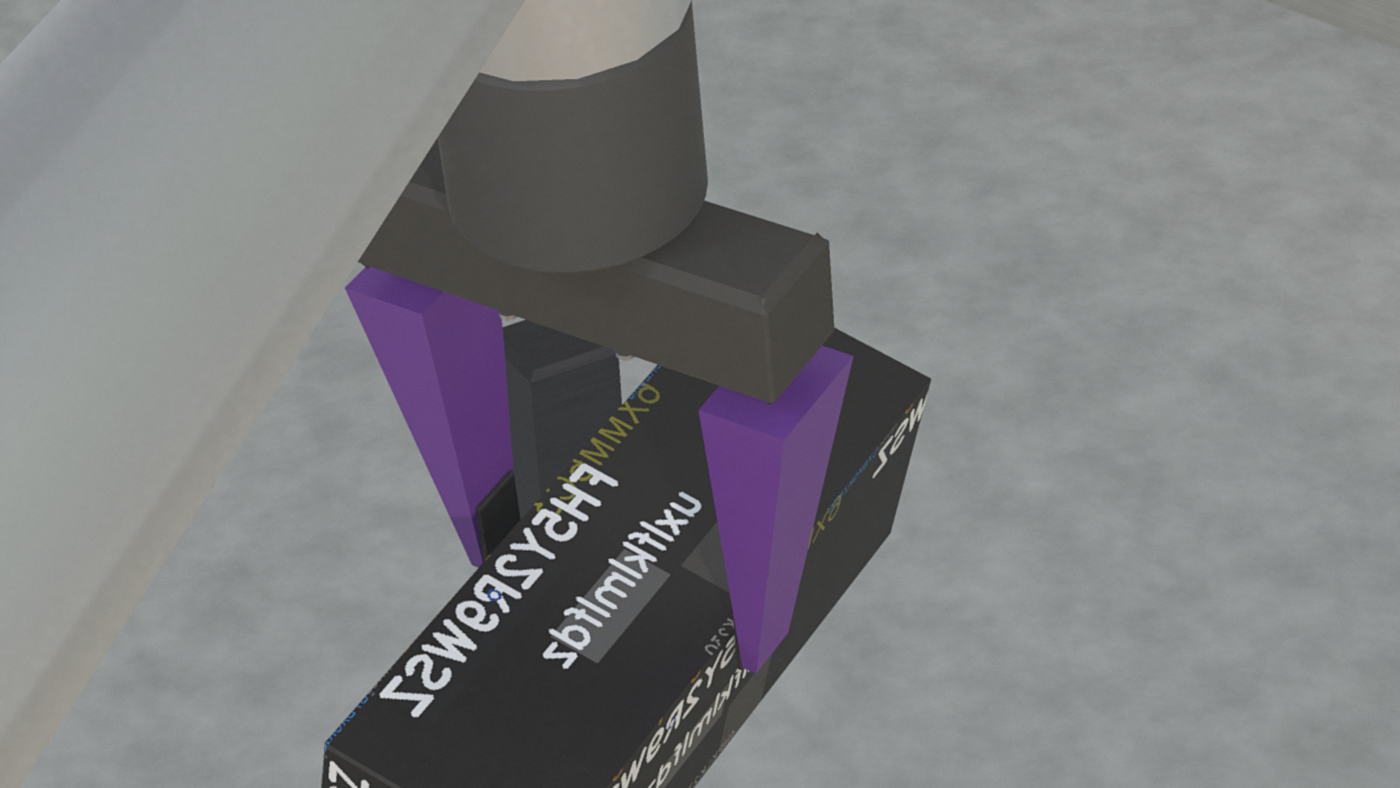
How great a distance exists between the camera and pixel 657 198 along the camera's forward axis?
80.8cm

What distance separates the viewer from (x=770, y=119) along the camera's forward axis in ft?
11.421

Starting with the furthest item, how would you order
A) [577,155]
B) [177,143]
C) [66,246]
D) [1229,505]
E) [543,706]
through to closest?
[1229,505]
[543,706]
[577,155]
[177,143]
[66,246]

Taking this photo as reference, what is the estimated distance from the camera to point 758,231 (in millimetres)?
823

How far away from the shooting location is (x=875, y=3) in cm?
368.3

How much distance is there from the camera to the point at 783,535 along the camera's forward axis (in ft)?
2.836

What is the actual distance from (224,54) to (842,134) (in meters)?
2.931

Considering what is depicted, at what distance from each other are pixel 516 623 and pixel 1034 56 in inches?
107.75

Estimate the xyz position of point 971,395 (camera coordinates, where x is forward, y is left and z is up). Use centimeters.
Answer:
(304.6, -23.6, -0.1)

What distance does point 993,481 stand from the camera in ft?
9.627

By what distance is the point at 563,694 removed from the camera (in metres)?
0.875

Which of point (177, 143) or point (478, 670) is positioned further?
point (478, 670)

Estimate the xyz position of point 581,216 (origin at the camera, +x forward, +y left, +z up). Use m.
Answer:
(0.802, 0.027, 0.041)

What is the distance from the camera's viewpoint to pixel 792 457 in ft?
2.752

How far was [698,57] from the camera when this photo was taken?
3.599m

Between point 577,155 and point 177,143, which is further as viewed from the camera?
point 577,155

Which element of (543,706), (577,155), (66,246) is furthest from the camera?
(543,706)

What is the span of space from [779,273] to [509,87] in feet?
0.261

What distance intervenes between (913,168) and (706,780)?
3.077ft

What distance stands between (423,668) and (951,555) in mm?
1994

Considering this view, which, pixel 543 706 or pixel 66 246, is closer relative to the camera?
pixel 66 246

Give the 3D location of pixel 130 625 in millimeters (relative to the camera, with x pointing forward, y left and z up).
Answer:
(2820, 459, -186)

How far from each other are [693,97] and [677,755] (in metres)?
0.191
